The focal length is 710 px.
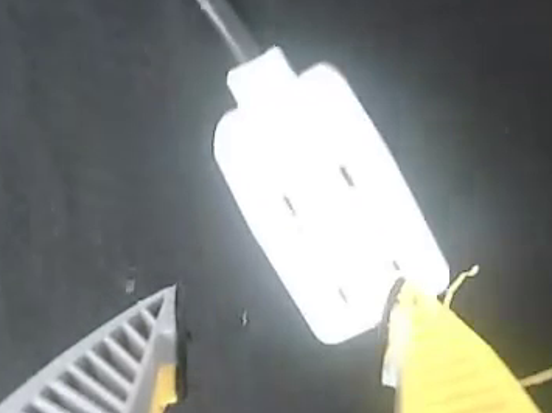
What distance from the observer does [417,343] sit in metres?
0.111

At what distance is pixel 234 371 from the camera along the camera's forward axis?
17.0cm

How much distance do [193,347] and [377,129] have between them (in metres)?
0.066

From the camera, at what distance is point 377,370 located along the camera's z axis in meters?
0.172

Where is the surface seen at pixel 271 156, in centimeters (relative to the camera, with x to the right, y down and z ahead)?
(-0.1, -1.1, 15.0)

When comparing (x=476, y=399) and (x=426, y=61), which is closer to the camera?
(x=476, y=399)

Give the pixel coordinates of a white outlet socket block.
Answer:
[325,219]

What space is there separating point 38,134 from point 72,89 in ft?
0.040

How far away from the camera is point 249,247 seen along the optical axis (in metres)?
0.159

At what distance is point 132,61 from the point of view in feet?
0.469

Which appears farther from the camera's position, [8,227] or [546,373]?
[546,373]

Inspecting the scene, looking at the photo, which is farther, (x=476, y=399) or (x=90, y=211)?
(x=90, y=211)

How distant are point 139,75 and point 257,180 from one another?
33mm

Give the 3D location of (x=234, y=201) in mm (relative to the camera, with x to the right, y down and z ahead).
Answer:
(-9, -1, 154)

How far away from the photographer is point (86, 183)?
0.496 feet

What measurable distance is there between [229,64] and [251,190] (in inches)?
1.08

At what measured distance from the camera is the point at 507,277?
0.165m

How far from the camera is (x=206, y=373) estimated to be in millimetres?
170
